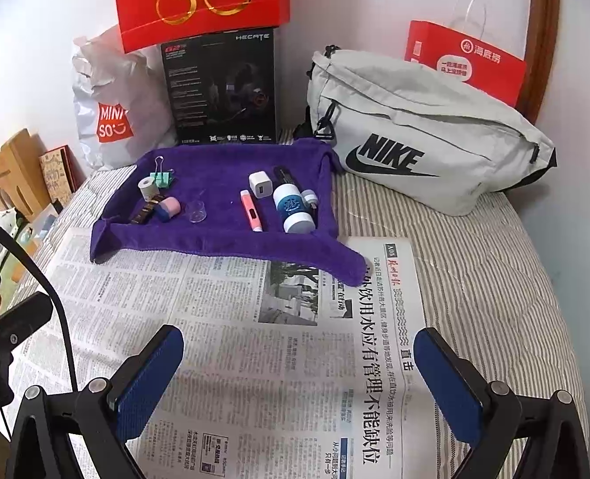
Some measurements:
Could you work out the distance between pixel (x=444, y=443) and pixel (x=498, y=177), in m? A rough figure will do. 0.35 metres
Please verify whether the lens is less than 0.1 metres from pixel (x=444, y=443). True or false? false
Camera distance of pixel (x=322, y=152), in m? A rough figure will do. 0.41 metres
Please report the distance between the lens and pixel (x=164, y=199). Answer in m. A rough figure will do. 0.37 metres
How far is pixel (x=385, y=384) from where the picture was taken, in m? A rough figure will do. 0.21 metres
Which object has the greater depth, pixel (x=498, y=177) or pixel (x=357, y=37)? pixel (x=357, y=37)
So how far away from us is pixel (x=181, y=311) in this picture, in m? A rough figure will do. 0.27 metres
